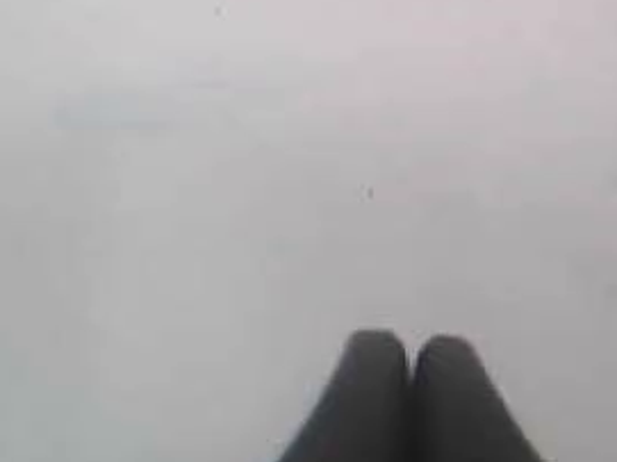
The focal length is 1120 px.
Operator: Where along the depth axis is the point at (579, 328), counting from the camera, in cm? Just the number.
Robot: 31.4
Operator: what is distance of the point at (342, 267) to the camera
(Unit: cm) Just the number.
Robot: 34.4
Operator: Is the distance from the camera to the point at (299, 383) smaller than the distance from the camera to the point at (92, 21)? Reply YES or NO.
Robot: YES.
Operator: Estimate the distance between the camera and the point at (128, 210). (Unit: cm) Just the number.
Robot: 37.7
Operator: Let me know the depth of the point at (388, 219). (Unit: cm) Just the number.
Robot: 36.1
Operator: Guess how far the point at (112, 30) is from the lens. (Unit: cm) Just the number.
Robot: 48.0
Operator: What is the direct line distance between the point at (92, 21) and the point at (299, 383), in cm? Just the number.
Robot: 24.0
